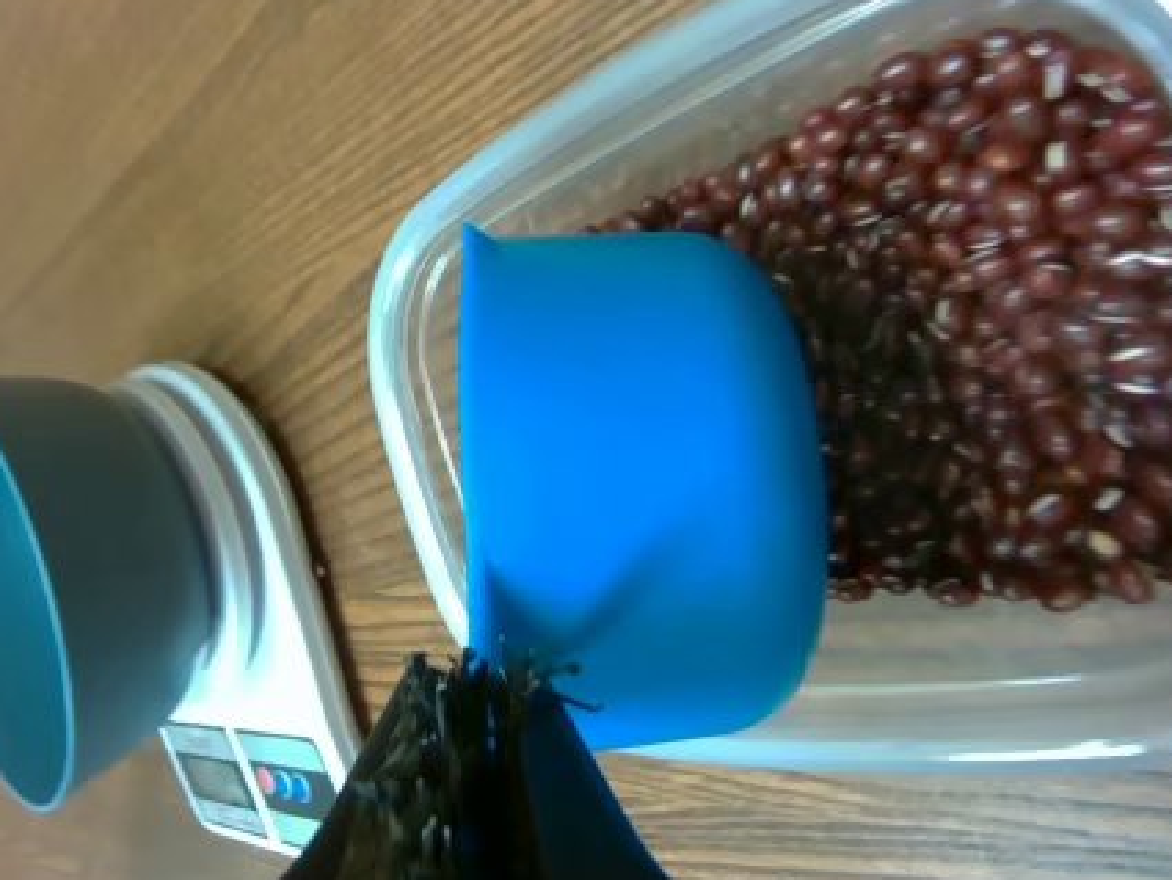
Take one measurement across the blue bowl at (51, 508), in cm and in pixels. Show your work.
True span ≈ 13.6 cm
Opposite edges: (15, 380), (110, 762)
Span in the image = √((110 − 15)² + (762 − 380)²) = 394 px
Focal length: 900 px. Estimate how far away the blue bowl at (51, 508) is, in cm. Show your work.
Distance = focal length × true span ÷ span in the image = 900 × 13.6 ÷ 394 = 31.1 cm
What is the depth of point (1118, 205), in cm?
12.4
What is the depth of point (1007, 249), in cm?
13.6
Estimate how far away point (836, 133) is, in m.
0.15
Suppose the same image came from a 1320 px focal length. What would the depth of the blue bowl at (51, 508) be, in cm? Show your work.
Distance = focal length × true span ÷ span in the image = 1320 × 13.6 ÷ 394 = 45.6 cm
